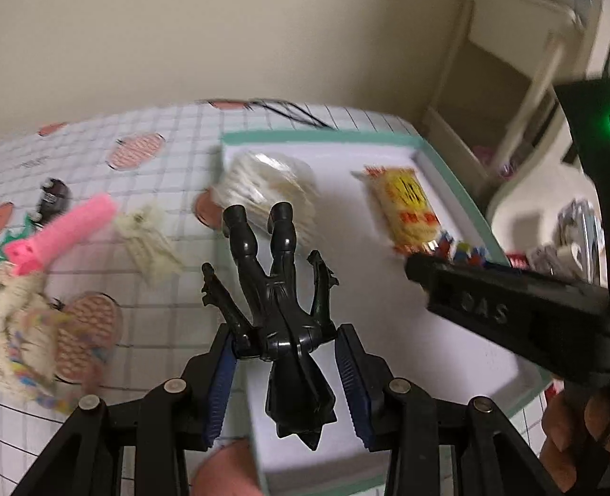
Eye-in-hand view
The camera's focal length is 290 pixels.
**does the camera sit more than 22 inches from pixel 305,124
(Y/N)**
N

**Which sits further from the lens, pixel 84,121 or pixel 170,394?**
Pixel 84,121

**Do you think pixel 339,310 or pixel 479,230 is closer to the camera?**
Pixel 339,310

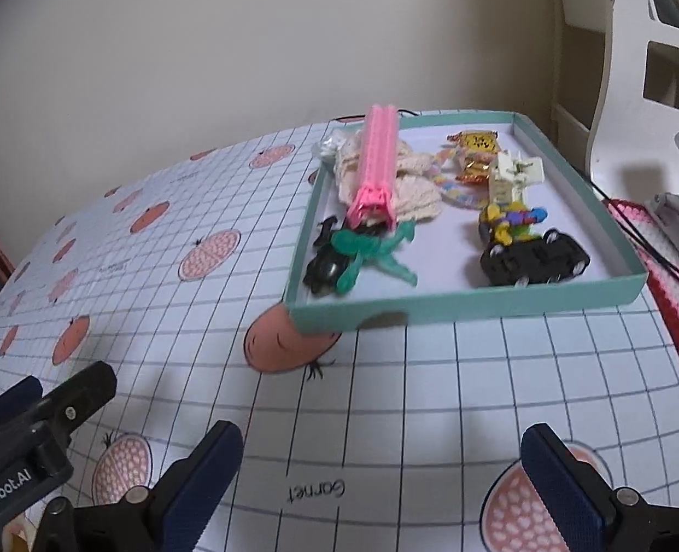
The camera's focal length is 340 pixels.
**does the camera sit more than 3.2 inches from pixel 537,335
(Y/N)**
Y

**Which sits further from the lens, pixel 540,347 or pixel 259,523?**
Pixel 540,347

**Do you think pixel 463,69 or pixel 410,441 is closer to the camera?**
Pixel 410,441

